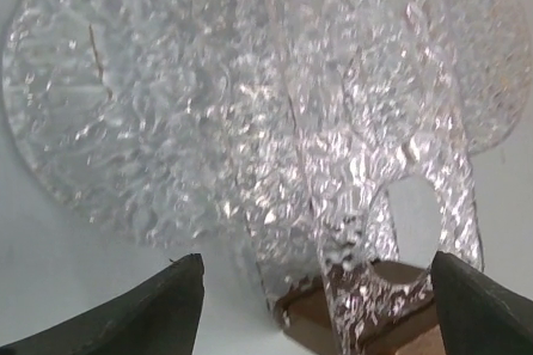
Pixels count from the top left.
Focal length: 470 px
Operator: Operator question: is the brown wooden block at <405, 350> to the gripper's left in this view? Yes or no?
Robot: no
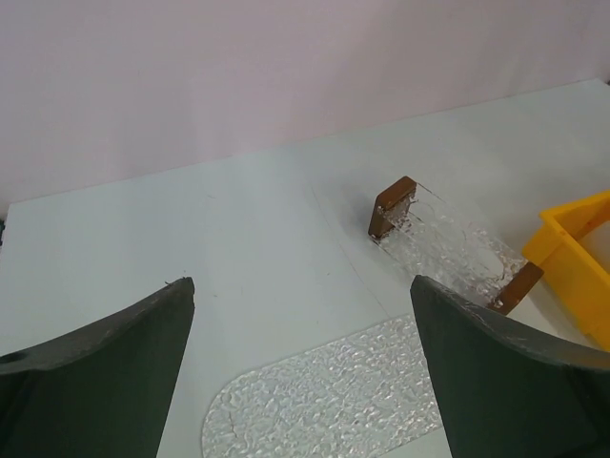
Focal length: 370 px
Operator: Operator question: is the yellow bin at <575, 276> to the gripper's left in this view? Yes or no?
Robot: no
